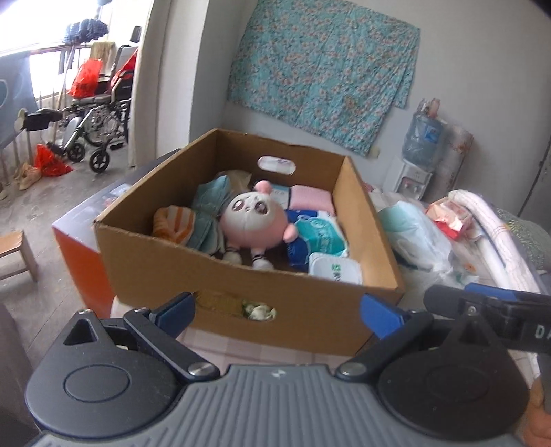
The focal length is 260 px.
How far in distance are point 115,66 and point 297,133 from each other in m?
1.660

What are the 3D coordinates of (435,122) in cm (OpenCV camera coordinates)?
(109.8, -79.7, 142.8)

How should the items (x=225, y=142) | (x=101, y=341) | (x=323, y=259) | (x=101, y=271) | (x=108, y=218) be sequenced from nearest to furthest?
(x=101, y=341) < (x=108, y=218) < (x=323, y=259) < (x=101, y=271) < (x=225, y=142)

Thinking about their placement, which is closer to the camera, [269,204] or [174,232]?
[174,232]

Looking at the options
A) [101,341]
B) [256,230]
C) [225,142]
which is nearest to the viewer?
[101,341]

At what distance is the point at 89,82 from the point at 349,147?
202.9 cm

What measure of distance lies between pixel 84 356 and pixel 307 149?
50.4cm

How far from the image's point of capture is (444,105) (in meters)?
1.479

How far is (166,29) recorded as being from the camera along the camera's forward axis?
3.573 ft

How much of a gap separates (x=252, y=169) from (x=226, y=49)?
1557 millimetres

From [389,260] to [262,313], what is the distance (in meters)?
0.132

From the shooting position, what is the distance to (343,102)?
1699 millimetres

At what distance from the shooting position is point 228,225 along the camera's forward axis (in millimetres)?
337

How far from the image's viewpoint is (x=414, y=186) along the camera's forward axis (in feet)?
5.590

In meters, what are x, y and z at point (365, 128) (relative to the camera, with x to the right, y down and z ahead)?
(0.661, -0.826, 1.761)

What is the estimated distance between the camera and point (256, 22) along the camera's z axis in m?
1.445

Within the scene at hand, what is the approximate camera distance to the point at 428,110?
1.448 meters

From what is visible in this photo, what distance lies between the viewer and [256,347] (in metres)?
0.255

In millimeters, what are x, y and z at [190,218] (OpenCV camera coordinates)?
(-107, -22, 303)

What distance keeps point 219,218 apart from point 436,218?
0.537 metres

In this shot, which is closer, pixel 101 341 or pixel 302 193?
pixel 101 341

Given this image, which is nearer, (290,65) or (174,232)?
(174,232)

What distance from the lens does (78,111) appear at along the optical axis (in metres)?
1.225
